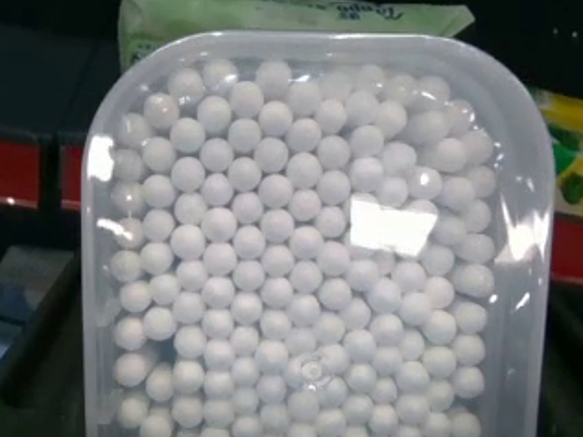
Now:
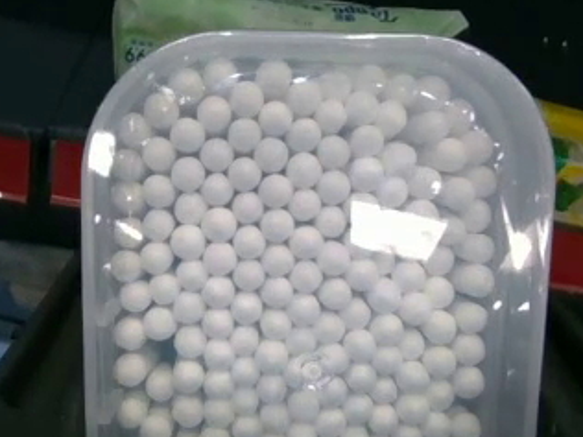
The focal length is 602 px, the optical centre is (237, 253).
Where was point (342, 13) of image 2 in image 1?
[346, 12]
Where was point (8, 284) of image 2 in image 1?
[22, 289]
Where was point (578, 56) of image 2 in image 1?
out of view
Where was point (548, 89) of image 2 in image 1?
[559, 81]
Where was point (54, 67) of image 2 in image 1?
[62, 73]
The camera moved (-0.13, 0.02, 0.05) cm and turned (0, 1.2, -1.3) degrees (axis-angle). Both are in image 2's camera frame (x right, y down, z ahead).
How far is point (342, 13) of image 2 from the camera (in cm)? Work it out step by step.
In image 1: (346, 12)
Lens distortion: small
Without the rotation = (346, 12) rotated by (0, -1.2, 1.3) degrees = (338, 15)
Disparity in x = 338 - 342 = -4 px, too small to triangulate
Estimated depth ≈ 30.2 cm
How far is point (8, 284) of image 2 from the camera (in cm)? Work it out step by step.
In image 1: (22, 289)
Lens distortion: small
Without the rotation = (22, 289) rotated by (0, -1.2, 1.3) degrees = (7, 284)
Disparity in x = 7 - 8 = -1 px, too small to triangulate
Estimated depth ≈ 73.9 cm
